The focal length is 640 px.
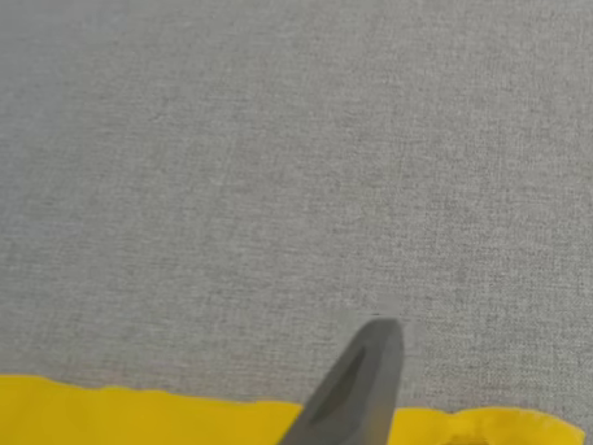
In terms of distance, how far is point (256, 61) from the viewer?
290 mm

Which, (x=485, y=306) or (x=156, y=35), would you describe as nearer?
(x=485, y=306)

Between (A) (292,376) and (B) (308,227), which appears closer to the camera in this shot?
(A) (292,376)

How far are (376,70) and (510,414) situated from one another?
0.157 m

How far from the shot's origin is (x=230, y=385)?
0.212 metres

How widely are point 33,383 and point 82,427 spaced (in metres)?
0.024

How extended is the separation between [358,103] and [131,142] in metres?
0.088

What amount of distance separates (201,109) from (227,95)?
12mm

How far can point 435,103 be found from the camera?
0.252 m

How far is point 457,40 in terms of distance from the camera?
0.270 metres

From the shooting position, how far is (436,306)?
0.670 ft

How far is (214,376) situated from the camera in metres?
0.215

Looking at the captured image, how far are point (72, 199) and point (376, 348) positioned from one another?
0.199 metres

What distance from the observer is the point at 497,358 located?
0.619 ft

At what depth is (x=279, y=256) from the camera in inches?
9.13

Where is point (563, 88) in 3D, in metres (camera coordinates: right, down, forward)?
(0.102, -0.054, 0.239)

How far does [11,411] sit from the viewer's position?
0.738 ft

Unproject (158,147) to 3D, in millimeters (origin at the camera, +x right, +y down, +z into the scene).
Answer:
(-49, -28, 275)

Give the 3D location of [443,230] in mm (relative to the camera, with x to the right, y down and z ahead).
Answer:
(49, 2, 219)

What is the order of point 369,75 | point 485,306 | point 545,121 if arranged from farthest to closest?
point 369,75 → point 545,121 → point 485,306

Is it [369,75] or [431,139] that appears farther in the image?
[369,75]

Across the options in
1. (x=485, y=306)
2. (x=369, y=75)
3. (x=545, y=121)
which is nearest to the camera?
(x=485, y=306)
